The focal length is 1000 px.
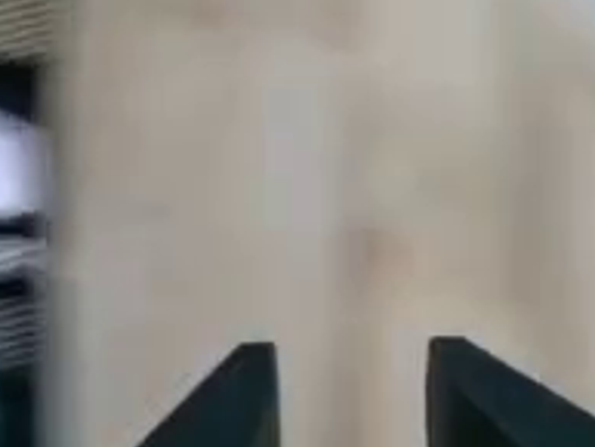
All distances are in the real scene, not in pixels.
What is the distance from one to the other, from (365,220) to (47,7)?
0.327ft

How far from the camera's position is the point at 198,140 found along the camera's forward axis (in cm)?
27.4

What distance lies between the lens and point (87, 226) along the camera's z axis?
241 mm

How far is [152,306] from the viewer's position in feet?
0.75

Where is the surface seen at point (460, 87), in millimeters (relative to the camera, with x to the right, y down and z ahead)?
(53, -44, 326)

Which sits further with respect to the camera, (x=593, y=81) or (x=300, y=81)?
(x=593, y=81)

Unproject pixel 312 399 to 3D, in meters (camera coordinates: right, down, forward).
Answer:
(0.003, 0.039, 0.224)

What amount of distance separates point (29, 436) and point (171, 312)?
54 mm

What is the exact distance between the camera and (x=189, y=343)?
8.88 inches

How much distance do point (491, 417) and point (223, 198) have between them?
0.594 ft

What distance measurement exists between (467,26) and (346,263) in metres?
0.13

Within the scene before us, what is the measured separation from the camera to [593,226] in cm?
29.3

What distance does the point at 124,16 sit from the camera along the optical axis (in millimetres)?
305

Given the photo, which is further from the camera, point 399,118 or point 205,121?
point 399,118

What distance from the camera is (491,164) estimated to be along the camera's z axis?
0.30 m

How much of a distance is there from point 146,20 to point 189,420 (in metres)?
0.24

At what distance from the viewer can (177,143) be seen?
27.1 centimetres

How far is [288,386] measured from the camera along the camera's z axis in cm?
22.5

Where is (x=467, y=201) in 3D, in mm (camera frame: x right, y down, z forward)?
(48, -6, 286)

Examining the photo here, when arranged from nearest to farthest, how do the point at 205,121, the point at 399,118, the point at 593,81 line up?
the point at 205,121
the point at 399,118
the point at 593,81

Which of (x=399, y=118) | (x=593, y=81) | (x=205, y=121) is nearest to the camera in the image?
(x=205, y=121)

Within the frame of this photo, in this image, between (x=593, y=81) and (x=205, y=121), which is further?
(x=593, y=81)

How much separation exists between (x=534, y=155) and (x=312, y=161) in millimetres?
75
